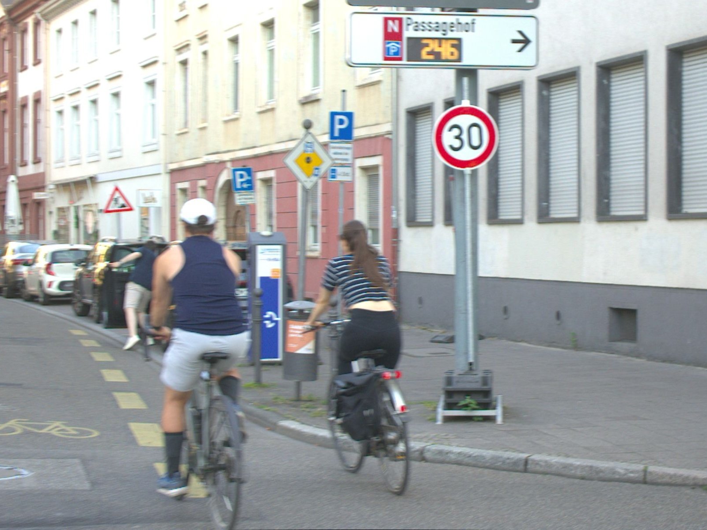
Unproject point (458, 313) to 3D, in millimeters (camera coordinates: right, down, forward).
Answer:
(1741, 800, 25078)

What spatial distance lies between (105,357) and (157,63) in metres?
26.5

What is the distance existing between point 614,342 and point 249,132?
18.7 m

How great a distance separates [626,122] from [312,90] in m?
13.8

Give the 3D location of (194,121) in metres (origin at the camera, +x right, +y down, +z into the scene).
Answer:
(-4.50, -4.05, 42.82)

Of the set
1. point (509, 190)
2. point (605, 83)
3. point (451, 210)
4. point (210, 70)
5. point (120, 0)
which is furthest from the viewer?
point (120, 0)

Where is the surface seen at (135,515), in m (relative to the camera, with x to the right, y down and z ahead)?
(-1.20, 1.37, 8.34)

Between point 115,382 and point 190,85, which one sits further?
point 190,85

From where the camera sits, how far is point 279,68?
114ft

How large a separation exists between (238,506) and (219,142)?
3284cm

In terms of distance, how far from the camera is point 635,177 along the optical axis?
1931 centimetres

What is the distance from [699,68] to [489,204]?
22.0 feet

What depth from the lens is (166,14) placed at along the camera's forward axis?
45948 mm

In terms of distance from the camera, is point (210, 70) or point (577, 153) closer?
point (577, 153)

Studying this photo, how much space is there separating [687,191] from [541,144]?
4.11 m

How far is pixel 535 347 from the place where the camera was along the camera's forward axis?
69.5 ft

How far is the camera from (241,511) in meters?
8.00

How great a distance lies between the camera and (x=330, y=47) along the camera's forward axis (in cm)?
3216

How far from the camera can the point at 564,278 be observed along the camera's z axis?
21.0 metres

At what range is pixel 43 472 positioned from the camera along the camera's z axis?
960 centimetres

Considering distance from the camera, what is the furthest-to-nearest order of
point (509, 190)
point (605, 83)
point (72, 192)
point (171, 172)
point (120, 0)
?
point (72, 192), point (120, 0), point (171, 172), point (509, 190), point (605, 83)

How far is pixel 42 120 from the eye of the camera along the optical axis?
62.3 m
